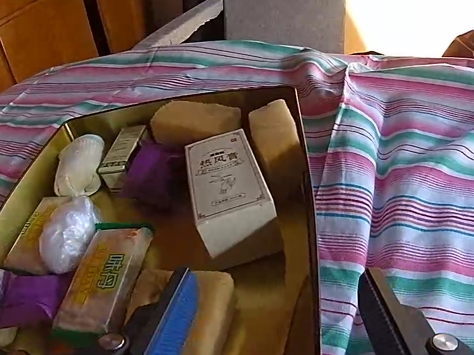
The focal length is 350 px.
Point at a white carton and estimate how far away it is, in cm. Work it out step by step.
Pixel: (235, 221)
Opposite edges: (193, 211), (267, 187)
Apparent size = √((267 − 193)² + (211 − 187)²) = 78 px
Physical size ≈ 5.1 cm
Depth = focal length × physical size / apparent size = 350 × 5.1 / 78 = 22.9 cm
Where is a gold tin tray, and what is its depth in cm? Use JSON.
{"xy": [276, 290], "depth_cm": 23.0}
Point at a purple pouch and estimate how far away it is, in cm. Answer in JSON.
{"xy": [30, 300], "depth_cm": 19.2}
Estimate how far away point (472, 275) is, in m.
0.220
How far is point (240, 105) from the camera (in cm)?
34.2
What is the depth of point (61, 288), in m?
0.219
